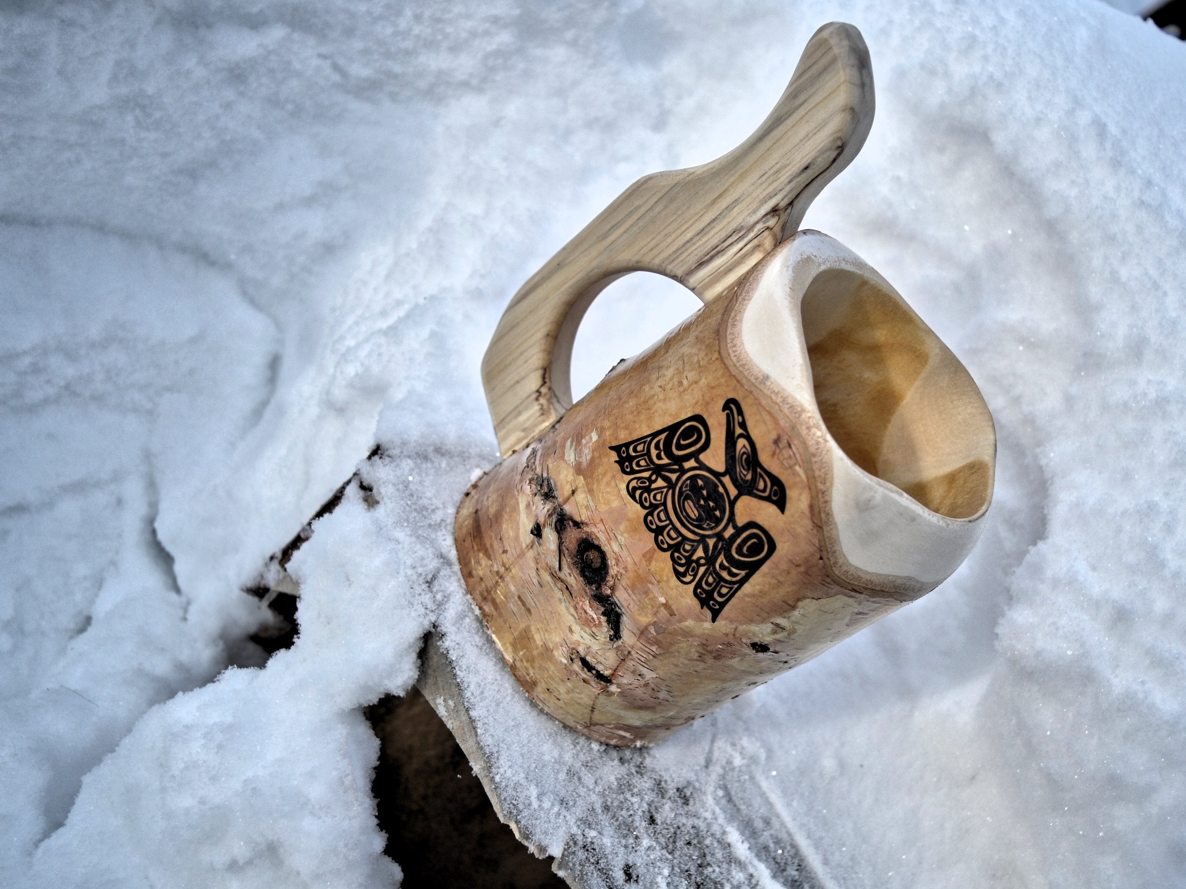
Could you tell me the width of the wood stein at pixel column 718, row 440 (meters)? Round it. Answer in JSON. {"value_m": 0.14}
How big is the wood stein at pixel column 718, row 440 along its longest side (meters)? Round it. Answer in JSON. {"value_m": 0.20}
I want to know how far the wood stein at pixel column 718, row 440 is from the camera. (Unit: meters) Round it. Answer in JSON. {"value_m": 0.28}
